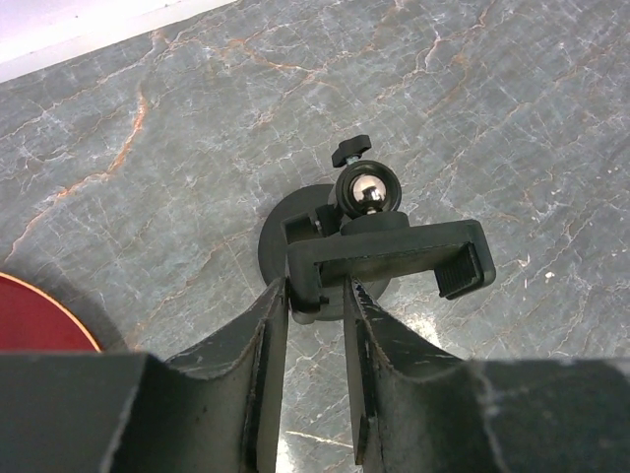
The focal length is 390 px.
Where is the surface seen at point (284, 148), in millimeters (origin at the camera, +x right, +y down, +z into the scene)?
(-31, -78, 338)

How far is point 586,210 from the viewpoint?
34.4 cm

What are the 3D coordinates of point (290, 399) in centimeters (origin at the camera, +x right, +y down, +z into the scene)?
(-2.4, 12.7, 30.2)

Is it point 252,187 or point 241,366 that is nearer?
point 241,366

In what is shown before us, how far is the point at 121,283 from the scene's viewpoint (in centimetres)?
31.1

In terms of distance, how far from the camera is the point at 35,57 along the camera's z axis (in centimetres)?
34.0

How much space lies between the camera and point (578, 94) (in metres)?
0.364

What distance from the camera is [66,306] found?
1.000ft

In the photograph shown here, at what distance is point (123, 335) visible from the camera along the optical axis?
30.4 centimetres

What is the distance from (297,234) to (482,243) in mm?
82

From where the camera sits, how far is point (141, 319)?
0.306 metres

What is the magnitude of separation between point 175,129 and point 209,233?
97 mm

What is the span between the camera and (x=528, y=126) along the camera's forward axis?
0.355 meters

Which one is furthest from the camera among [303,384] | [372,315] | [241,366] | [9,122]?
[9,122]

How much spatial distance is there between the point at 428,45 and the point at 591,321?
0.287 meters

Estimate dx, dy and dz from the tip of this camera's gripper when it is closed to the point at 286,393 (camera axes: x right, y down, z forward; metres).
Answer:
(-0.025, 0.104, 0.154)

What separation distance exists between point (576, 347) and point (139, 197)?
1.277 feet

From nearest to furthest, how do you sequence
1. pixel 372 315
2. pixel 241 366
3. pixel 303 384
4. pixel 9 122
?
pixel 241 366 < pixel 372 315 < pixel 303 384 < pixel 9 122

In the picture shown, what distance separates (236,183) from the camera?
12.99 inches

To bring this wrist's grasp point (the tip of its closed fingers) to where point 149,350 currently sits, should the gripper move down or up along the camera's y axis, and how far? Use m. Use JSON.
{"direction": "down", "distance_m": 0.070}

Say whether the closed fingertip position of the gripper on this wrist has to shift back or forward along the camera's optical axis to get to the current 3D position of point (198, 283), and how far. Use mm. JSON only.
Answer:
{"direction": "forward", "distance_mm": 165}

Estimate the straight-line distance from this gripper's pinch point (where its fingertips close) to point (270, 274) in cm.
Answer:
16.2

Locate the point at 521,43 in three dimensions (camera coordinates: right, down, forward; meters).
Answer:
(0.194, -0.188, 0.370)

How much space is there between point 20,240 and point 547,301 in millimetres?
443

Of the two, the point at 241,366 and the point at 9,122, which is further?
the point at 9,122

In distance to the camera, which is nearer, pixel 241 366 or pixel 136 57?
pixel 241 366

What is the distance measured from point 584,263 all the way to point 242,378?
0.361 m
